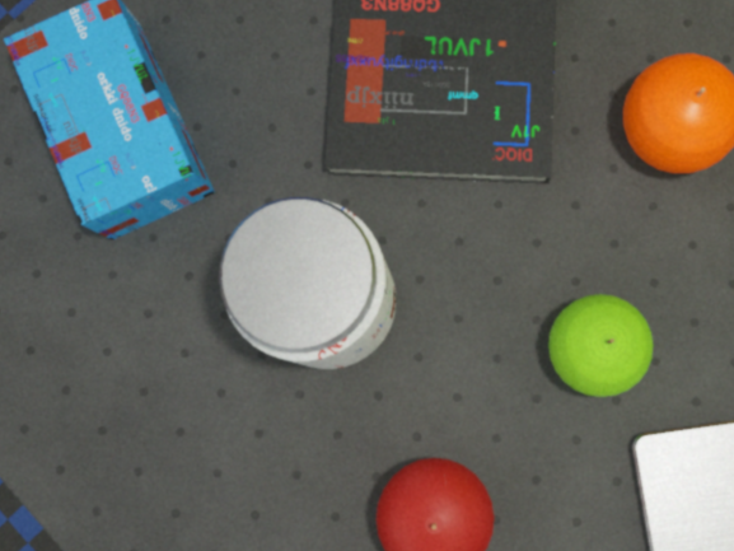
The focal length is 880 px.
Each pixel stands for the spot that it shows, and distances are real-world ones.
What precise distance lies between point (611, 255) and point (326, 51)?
0.795 ft

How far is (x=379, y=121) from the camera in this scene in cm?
59.1

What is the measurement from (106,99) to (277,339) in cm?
21.8

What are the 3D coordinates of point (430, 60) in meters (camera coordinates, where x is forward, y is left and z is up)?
(0.594, -0.043, 0.145)

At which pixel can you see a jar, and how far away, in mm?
(308, 283), 463 mm

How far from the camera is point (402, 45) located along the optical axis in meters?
0.597

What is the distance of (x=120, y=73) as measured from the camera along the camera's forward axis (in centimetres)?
57.4

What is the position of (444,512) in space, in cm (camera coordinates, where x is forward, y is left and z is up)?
(50.3, -4.5, -13.6)

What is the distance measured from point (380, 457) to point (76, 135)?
11.12 inches

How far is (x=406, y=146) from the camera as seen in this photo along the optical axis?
1.925ft

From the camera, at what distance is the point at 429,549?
502mm

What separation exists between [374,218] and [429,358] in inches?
4.01

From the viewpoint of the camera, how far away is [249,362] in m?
0.592

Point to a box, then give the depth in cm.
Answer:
[108,117], 57.0 cm

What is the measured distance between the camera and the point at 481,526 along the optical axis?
510 mm

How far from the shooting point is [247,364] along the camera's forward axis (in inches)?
23.32
